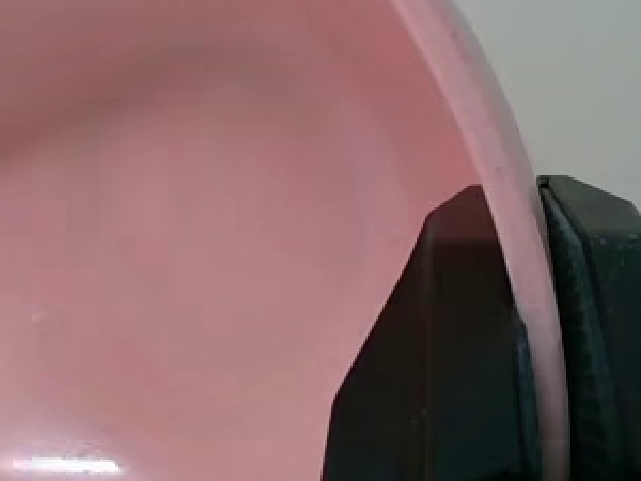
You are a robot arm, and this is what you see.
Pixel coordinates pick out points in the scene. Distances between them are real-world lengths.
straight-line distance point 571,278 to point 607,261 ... 0.003 m.
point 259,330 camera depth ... 0.134 m.
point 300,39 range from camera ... 0.107 m.
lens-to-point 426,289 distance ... 0.070 m.
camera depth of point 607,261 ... 0.069 m.
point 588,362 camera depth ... 0.065 m.
